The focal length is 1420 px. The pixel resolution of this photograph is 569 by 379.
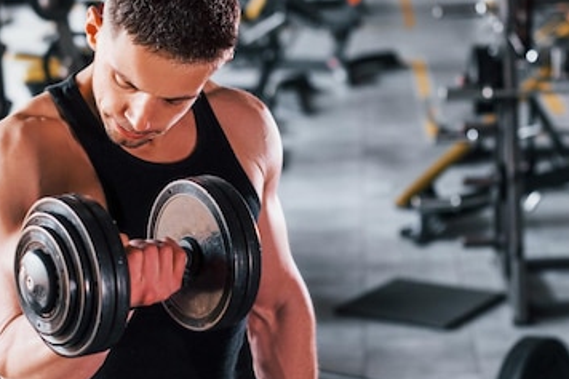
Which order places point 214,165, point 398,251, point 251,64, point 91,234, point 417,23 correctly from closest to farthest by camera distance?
point 91,234 < point 214,165 < point 398,251 < point 251,64 < point 417,23

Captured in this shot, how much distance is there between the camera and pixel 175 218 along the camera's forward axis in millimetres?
1543

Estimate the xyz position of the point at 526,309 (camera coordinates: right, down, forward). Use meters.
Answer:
(0.81, 0.40, 4.75)

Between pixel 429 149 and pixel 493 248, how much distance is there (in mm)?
2173

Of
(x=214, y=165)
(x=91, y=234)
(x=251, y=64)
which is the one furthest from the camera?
(x=251, y=64)

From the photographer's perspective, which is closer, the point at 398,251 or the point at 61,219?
the point at 61,219

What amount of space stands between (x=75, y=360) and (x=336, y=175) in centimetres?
539

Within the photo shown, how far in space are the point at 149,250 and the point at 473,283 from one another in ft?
12.7

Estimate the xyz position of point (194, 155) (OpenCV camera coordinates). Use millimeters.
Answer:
(-107, -40, 1684)

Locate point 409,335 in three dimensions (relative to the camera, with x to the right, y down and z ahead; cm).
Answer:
(42, 48, 473)

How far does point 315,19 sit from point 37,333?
275 inches

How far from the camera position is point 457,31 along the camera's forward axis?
10.9m

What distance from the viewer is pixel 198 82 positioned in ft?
5.03

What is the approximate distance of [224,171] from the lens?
1.70 metres

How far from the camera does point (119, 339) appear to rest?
1540 millimetres

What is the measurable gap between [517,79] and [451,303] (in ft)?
2.67

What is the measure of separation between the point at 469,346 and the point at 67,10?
1674 mm

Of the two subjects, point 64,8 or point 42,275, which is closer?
point 42,275

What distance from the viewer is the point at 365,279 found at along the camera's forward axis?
5.35m

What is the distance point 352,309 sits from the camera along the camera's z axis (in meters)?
4.96

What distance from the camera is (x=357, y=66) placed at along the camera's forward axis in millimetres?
9116

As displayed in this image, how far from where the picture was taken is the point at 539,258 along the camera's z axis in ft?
17.8

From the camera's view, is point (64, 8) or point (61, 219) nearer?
point (61, 219)
